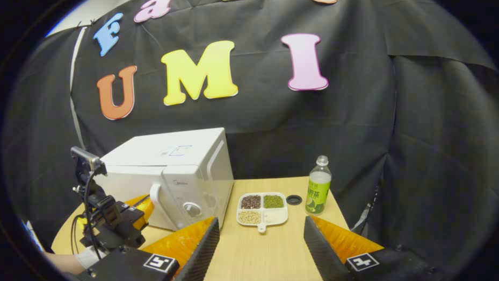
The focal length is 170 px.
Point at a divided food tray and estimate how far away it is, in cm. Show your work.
Position in the image: (262, 209)
Opposite edges: (236, 212), (288, 212)
Size in pixels = 288 − 236 = 52 px
True size ≈ 16.4 cm
Depth = focal length × true size / size in pixels = 170 × 16.4 / 52 = 53.6 cm
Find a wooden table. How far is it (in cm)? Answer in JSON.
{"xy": [259, 273], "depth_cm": 30.8}
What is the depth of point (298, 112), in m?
0.691
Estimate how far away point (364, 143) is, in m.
0.729
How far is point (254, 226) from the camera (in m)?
0.466
